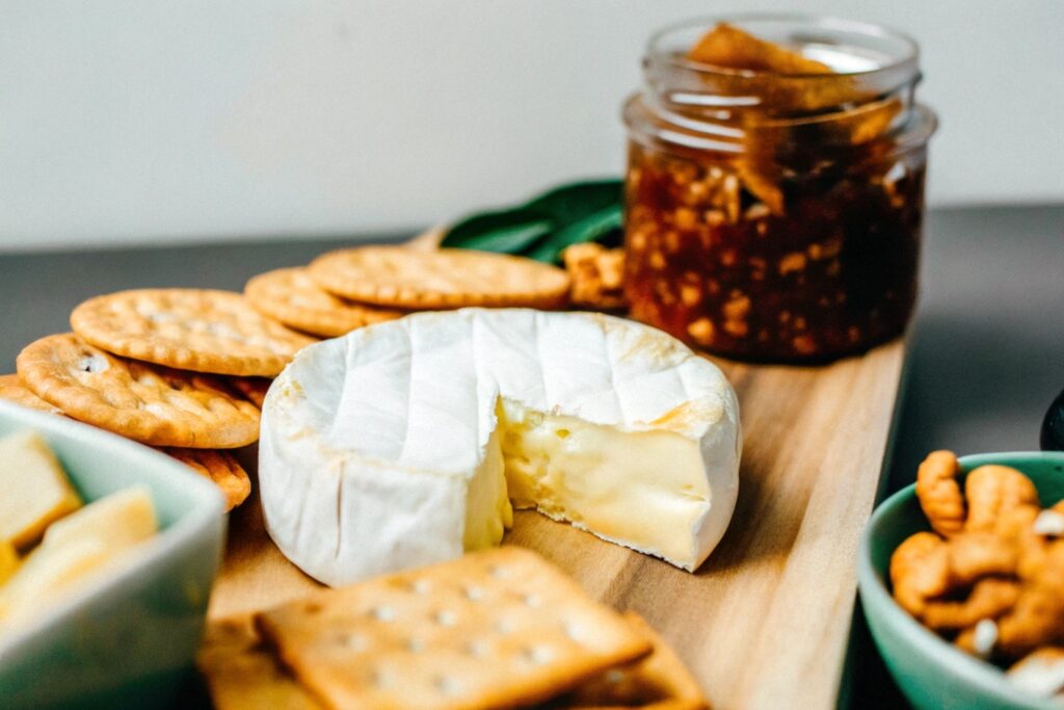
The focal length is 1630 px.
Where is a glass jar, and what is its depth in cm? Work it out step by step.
Pixel: (777, 191)
Opposite edges: (742, 358), (812, 19)
Apparent size = sqrt((812 - 742)^2 + (358 - 19)^2) = 346 px
True size ≈ 8.5 cm
Distance from the camera = focal length * true size / apparent size = 1630 * 8.5 / 346 = 40.0 cm
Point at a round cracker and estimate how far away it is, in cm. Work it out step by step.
Pixel: (439, 279)
Opposite edges: (309, 270), (568, 285)
Apparent size = sqrt((568 - 309)^2 + (285 - 270)^2) = 259 px
True size ≈ 6.9 cm
Distance from the camera = focal length * true size / apparent size = 1630 * 6.9 / 259 = 43.4 cm
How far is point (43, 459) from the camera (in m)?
0.30
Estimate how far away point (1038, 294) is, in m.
0.49
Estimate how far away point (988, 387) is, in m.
0.43
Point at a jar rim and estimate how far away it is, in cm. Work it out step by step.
Pixel: (785, 18)
Opposite edges: (648, 42), (919, 46)
Apparent size = sqrt((919 - 648)^2 + (46 - 42)^2) = 271 px
True size ≈ 7.0 cm
Distance from the camera = focal length * true size / apparent size = 1630 * 7.0 / 271 = 42.1 cm
